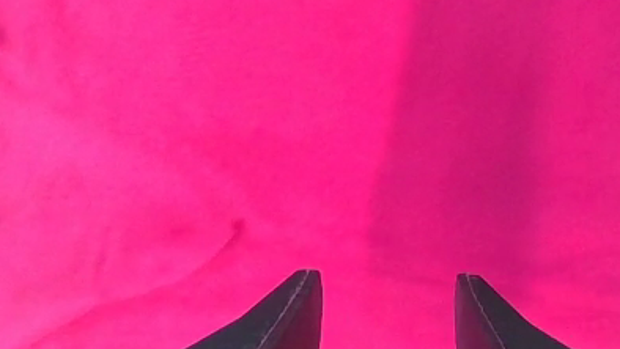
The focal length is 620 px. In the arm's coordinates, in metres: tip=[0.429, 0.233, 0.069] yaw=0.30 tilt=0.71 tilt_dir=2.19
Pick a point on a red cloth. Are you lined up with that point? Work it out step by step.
Red cloth: pixel (195, 71)
Going straight down, the gripper lands at: (424, 241)
Error right in the picture ≈ -0.074 m
Error up in the picture ≈ 0.051 m
Picture right, in the arm's axes = (cos(yaw), sin(yaw)) = (cos(0.30), sin(0.30)) = (0.955, 0.296)
Picture up, in the arm's axes = (-sin(yaw), cos(yaw)) = (-0.296, 0.955)
Move = error right × picture right + error up × picture up = -0.074 × (0.955, 0.296) + 0.051 × (-0.296, 0.955) = (-0.086, 0.027) m
Target = tip + move = (0.429, 0.233) + (-0.086, 0.027) = (0.343, 0.260) m
Length of the move = √((-0.086)² + 0.027²) = 0.090 m
Lined up (within 0.02 m)? 0.090 ≥ 0.02, so no
